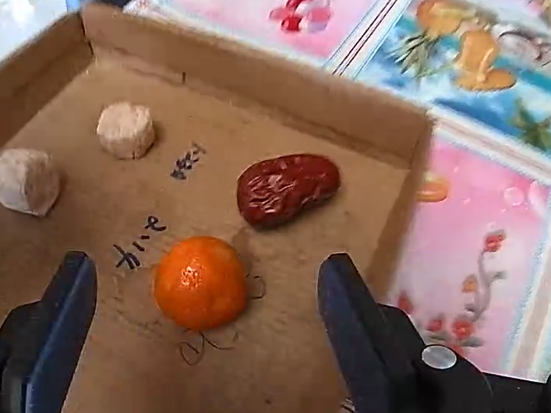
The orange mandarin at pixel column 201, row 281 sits 15.0 cm from the camera.
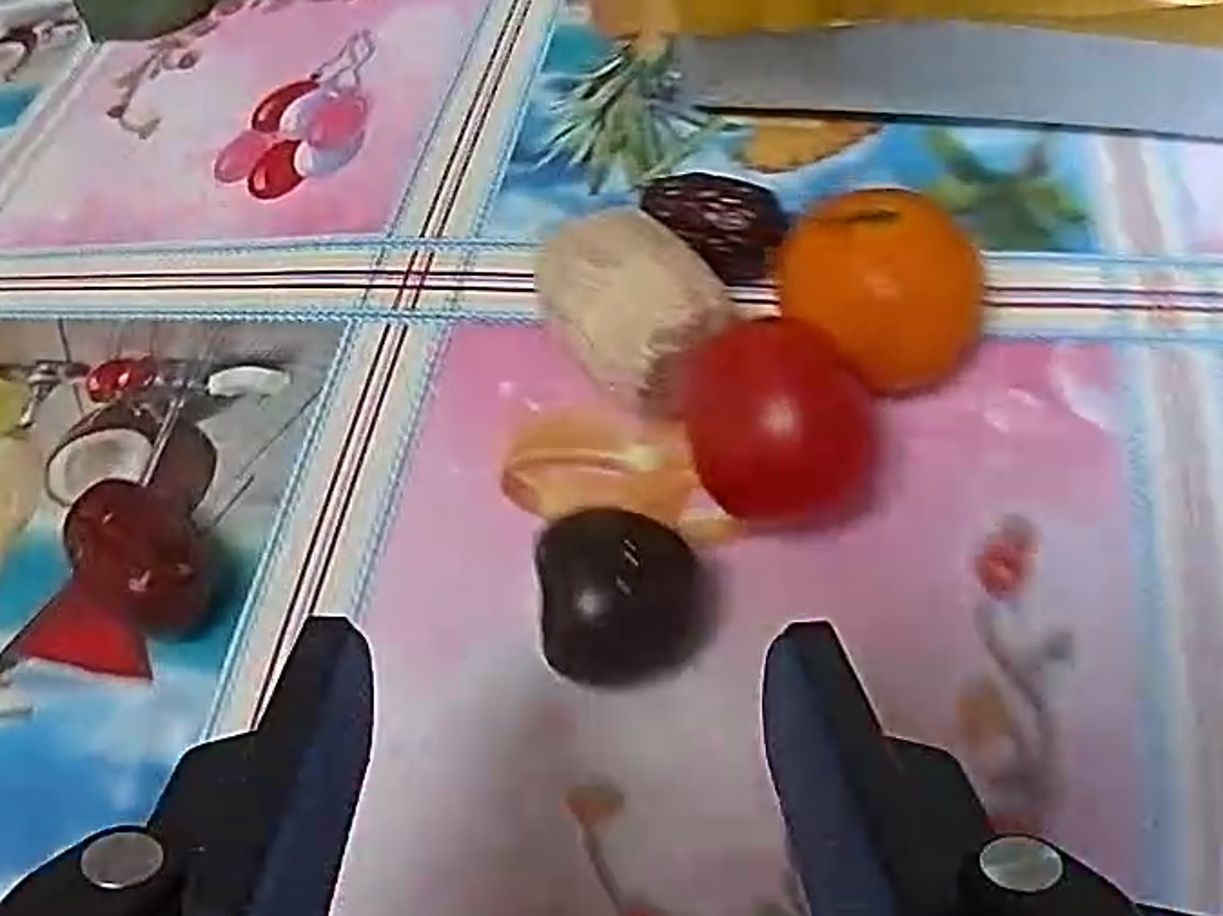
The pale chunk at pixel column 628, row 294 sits 17.7 cm from the camera.
